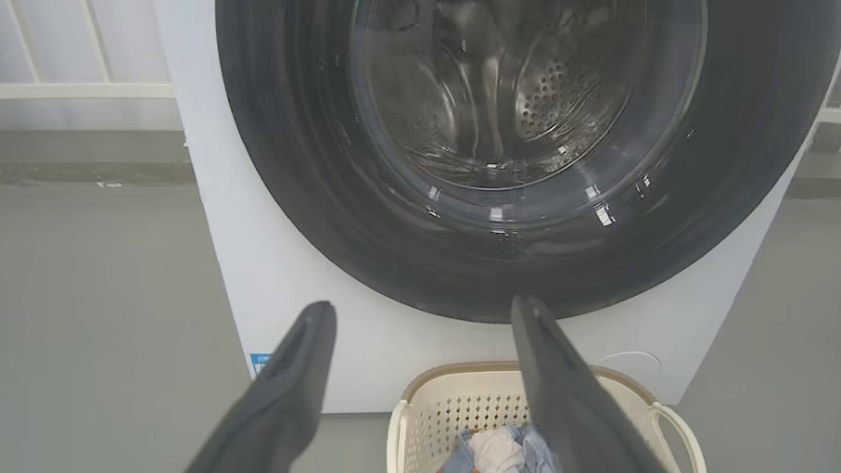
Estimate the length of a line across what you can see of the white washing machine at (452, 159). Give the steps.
True size ≈ 53.7 cm
Opposite edges: (193, 159), (795, 159)
Size in pixels = 795 − 193 = 602 px
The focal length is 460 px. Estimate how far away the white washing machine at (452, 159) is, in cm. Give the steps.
Distance = focal length × true size ÷ size in pixels = 460 × 53.7 ÷ 602 = 41.0 cm
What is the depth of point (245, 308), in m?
0.513
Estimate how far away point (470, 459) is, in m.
0.535
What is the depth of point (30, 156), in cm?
121.1
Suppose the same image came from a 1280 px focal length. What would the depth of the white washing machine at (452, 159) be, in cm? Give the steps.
Distance = focal length × true size ÷ size in pixels = 1280 × 53.7 ÷ 602 = 114.2 cm
